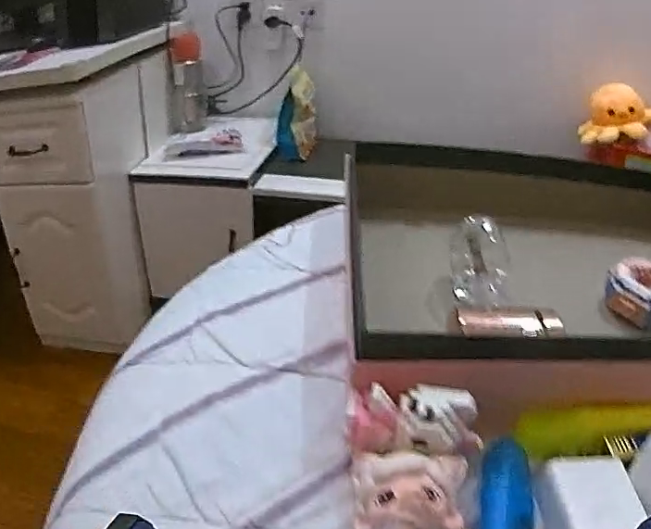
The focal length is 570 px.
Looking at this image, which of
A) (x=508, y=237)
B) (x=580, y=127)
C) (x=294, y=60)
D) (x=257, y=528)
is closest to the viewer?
(x=257, y=528)

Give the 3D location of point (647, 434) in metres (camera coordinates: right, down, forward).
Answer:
(0.153, 0.078, 0.232)

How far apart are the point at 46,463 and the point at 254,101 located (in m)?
1.038

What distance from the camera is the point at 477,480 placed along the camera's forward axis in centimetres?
22.9

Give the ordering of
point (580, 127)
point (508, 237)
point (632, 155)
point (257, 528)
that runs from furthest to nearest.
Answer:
point (580, 127)
point (632, 155)
point (508, 237)
point (257, 528)

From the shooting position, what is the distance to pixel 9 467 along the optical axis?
3.469 ft

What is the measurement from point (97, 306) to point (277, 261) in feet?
3.459

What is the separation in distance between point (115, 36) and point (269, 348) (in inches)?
45.33

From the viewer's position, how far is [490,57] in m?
1.346

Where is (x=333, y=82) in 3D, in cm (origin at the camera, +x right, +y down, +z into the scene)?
(1.3, -48.1, 145.9)

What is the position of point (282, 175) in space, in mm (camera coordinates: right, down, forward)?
(-99, -205, 1300)

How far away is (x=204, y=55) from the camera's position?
4.800 feet

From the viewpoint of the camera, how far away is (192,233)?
1.320m

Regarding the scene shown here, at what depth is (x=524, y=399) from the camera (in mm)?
242

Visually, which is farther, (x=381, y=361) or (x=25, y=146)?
(x=25, y=146)

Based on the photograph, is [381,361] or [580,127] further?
[580,127]

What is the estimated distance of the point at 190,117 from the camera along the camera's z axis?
4.712ft

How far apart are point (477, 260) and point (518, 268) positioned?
64 mm

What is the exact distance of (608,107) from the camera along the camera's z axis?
118.8 cm

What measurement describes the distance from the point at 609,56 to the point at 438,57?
1.447ft

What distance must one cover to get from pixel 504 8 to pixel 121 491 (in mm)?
1386

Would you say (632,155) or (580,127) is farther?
(580,127)

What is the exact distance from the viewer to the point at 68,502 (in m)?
0.220
